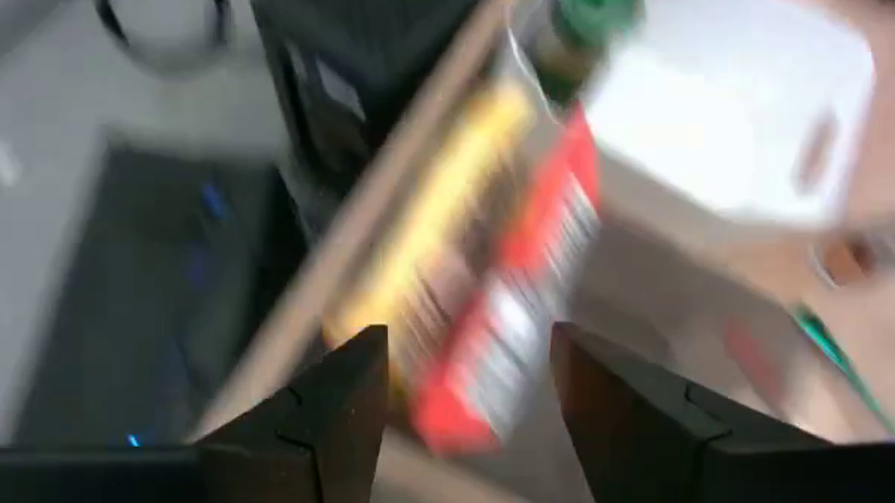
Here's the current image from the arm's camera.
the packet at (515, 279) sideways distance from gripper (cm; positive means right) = +2.1
